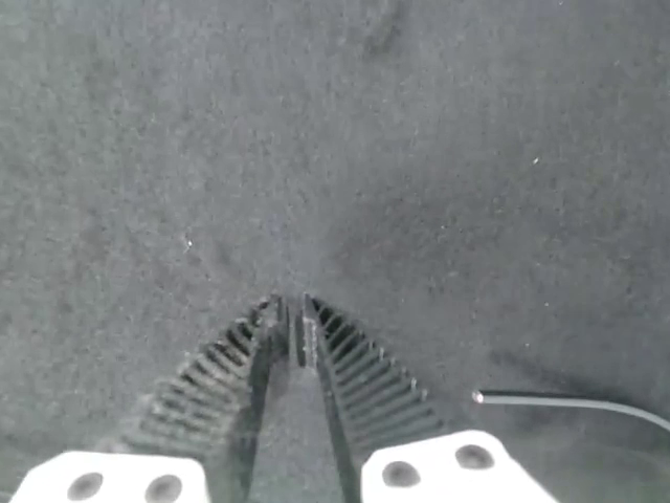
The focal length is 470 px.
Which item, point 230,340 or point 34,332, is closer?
point 230,340

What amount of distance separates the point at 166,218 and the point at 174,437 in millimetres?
78

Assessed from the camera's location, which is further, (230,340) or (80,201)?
(80,201)

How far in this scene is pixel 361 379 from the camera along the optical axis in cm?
9.6

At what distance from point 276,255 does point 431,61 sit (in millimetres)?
74

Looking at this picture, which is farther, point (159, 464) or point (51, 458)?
point (51, 458)

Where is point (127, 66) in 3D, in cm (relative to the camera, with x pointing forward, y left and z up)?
(13.7, 5.8, 5.1)

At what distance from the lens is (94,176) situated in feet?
0.464

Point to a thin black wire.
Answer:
(571,402)

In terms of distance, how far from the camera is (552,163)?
0.146 metres

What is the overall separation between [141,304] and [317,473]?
80 millimetres

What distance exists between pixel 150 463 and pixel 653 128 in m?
0.161

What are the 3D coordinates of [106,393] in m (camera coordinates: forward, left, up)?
(0.152, 0.071, -0.047)

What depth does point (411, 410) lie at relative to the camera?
0.088m

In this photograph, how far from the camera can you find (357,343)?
0.109 meters

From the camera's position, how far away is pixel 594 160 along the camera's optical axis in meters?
0.146

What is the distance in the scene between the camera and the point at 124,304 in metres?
0.148

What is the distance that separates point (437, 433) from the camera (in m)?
0.083
